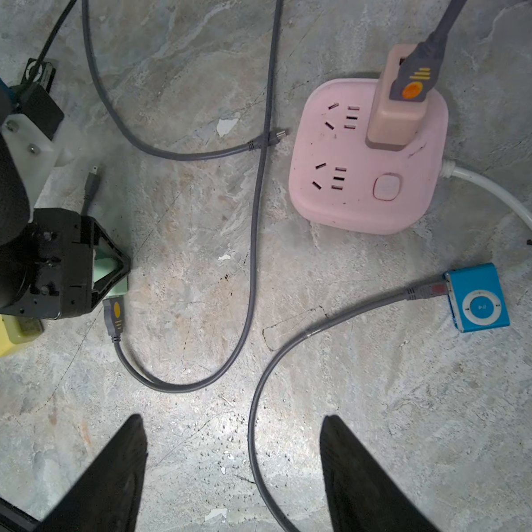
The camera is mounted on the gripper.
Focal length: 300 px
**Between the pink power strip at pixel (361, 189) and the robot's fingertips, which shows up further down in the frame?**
the robot's fingertips

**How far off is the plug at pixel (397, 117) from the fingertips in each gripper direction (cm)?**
right 9.5, up 8.1 and forward 12.8

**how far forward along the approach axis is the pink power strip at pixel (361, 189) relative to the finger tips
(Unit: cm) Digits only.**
15.1

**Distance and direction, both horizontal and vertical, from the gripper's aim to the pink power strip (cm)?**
right 9.2 and up 3.6

